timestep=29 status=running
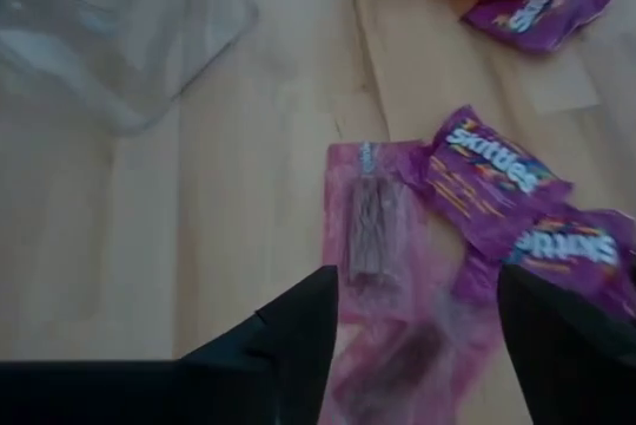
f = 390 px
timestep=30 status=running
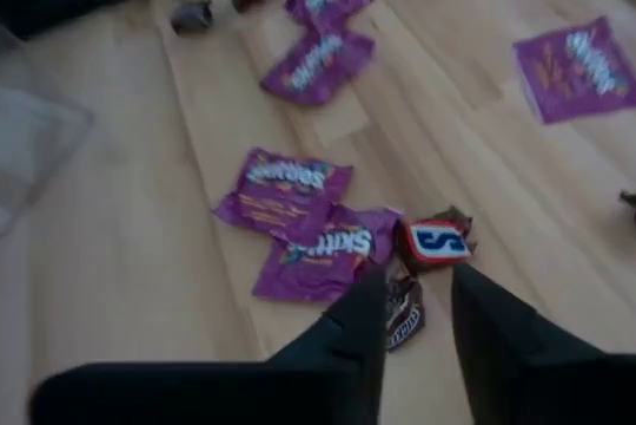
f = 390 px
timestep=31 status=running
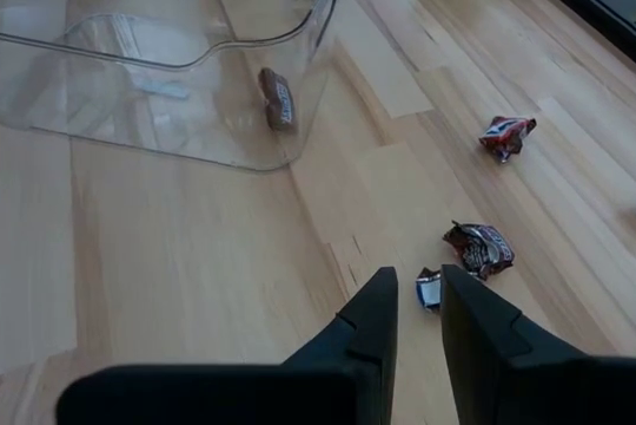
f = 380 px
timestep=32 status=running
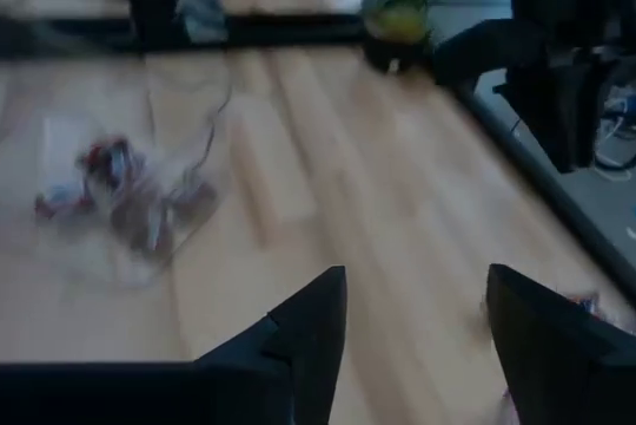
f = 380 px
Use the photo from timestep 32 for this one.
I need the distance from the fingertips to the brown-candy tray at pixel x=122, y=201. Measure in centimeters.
33.8 cm
